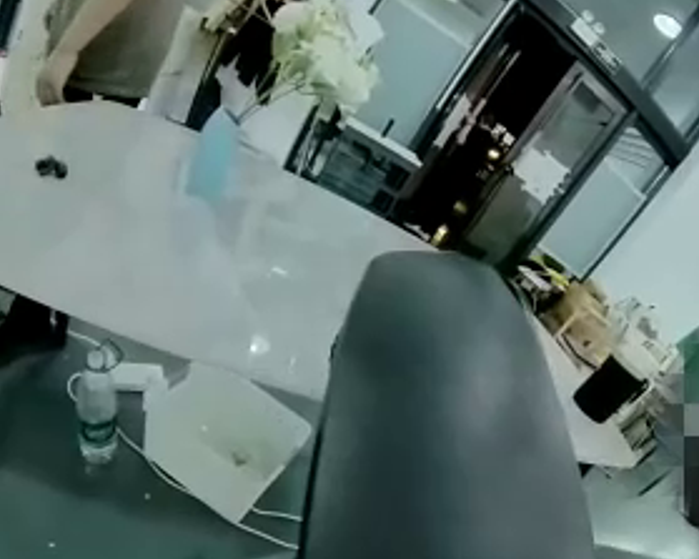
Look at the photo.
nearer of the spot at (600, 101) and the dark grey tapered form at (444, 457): the dark grey tapered form at (444, 457)
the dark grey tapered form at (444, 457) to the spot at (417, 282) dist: 0.06 metres
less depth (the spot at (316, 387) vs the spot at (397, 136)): the spot at (316, 387)
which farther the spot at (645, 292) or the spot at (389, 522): the spot at (645, 292)
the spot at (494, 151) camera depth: 3.61 metres
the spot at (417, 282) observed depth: 0.12 metres
